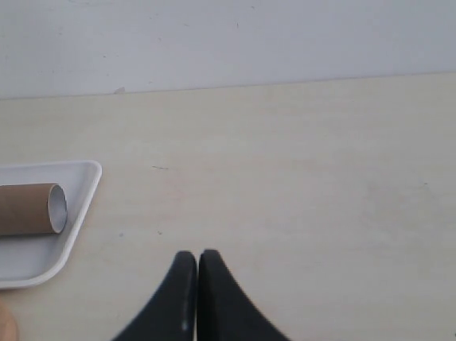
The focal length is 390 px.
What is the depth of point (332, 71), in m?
0.633
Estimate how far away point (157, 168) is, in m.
0.486
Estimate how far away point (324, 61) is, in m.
0.625
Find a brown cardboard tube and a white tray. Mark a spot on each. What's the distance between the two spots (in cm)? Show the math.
Brown cardboard tube: at (25, 208), depth ≈ 37.3 cm
White tray: at (7, 262), depth ≈ 37.8 cm
Difference across the image ≈ 5.5 cm
Depth difference = 37.8 - 37.3 = 0.5 cm
Total distance = √(difference across the image² + depth difference²) = √(5.5² + 0.5²) = 5.5 cm
